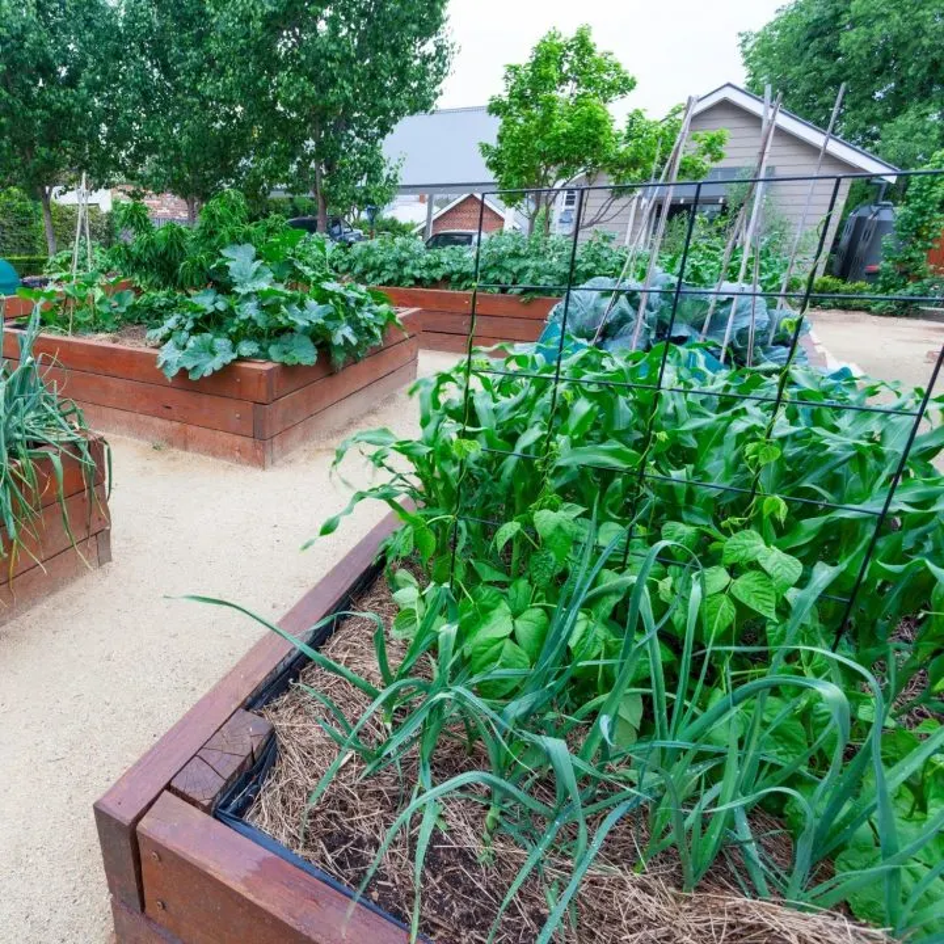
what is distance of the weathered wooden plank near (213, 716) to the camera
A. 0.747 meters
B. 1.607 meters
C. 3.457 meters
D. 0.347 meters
B

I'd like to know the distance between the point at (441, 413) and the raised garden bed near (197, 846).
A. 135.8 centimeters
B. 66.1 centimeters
A

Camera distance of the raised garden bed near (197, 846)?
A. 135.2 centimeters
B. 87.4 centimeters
A

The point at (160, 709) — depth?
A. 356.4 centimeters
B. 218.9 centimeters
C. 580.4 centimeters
B

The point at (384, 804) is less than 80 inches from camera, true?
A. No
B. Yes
B

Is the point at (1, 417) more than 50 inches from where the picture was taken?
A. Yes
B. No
A

